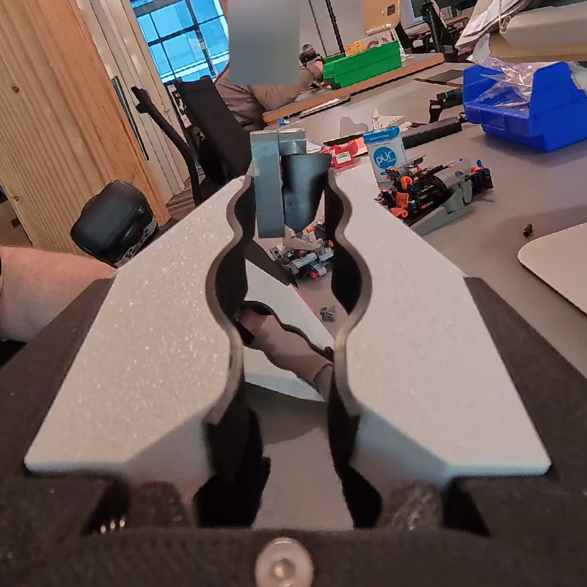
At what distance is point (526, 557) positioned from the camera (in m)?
0.06

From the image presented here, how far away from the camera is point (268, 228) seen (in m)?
0.14

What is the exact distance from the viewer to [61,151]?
72.3 cm

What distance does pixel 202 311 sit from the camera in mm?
87

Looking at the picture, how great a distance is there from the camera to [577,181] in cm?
49.4

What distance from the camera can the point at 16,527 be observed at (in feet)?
0.20

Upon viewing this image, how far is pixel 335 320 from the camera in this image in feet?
1.37

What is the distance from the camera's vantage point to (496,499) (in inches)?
2.52

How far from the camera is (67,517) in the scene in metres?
0.06
